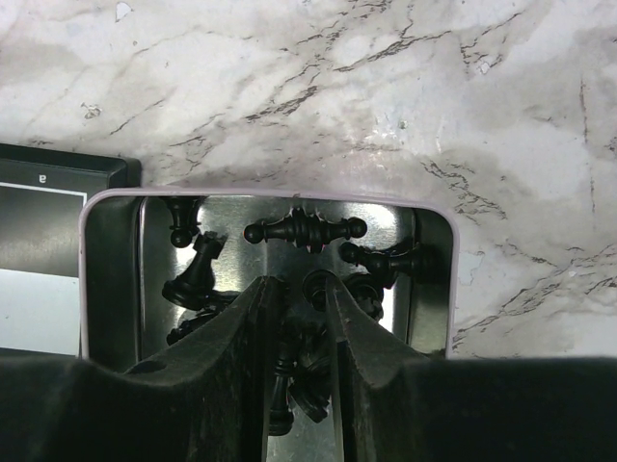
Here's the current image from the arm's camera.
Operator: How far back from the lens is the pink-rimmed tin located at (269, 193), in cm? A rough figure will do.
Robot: 15
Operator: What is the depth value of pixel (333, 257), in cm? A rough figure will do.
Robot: 17
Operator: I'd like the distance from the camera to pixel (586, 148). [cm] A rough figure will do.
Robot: 17
